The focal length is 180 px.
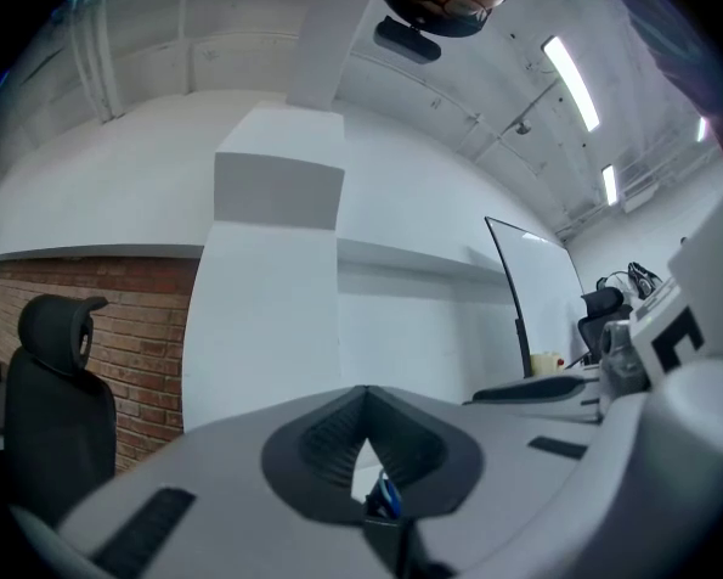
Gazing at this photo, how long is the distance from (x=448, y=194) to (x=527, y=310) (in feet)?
2.94

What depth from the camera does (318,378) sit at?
1.386ft

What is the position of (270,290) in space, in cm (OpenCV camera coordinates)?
(-24.5, 0.1, 46.7)

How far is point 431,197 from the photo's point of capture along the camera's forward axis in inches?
39.20

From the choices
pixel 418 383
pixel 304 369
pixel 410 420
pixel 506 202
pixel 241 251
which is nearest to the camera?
pixel 410 420

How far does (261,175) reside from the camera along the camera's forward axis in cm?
46.2

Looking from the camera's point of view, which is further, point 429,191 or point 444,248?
point 429,191

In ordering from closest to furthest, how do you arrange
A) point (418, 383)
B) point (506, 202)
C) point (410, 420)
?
1. point (410, 420)
2. point (418, 383)
3. point (506, 202)

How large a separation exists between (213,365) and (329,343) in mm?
297

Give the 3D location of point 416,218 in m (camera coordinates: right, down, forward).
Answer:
(0.266, -0.352, 0.849)

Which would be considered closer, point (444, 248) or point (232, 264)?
point (232, 264)

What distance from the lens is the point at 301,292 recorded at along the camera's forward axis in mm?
493

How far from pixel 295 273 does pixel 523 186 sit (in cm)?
331.1

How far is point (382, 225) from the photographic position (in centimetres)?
73.9

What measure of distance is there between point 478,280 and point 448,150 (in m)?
1.55

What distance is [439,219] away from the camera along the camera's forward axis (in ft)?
3.03

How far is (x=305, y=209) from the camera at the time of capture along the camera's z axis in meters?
0.55

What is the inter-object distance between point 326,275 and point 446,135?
213.1cm

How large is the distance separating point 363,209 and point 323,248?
300mm

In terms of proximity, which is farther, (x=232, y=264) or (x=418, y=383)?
(x=418, y=383)

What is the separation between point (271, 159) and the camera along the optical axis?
44.9 centimetres

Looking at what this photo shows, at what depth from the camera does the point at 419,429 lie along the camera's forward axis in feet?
0.20

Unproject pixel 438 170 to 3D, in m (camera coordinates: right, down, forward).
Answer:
(0.582, -0.924, 1.217)
